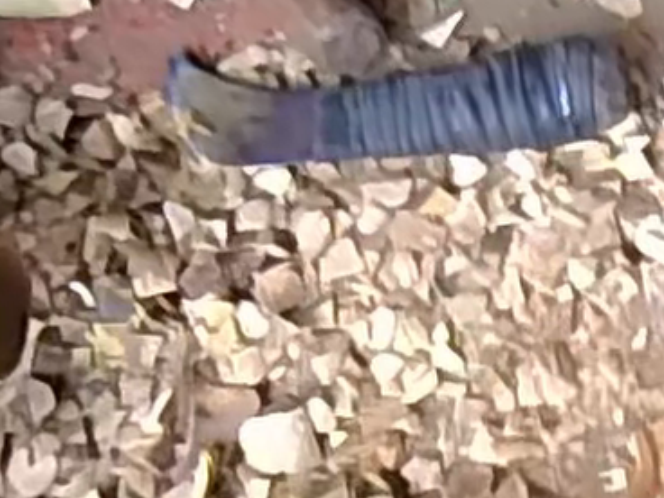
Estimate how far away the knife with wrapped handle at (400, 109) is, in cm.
57.9
